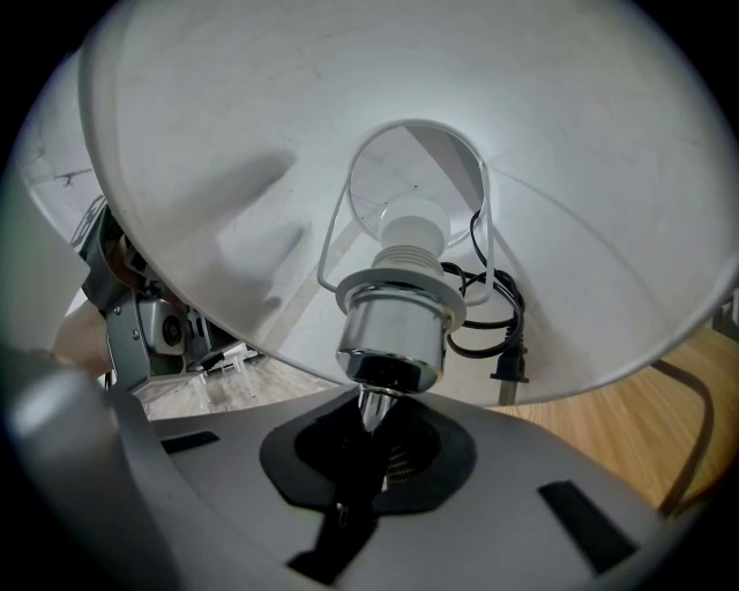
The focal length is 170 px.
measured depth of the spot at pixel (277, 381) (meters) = 2.912
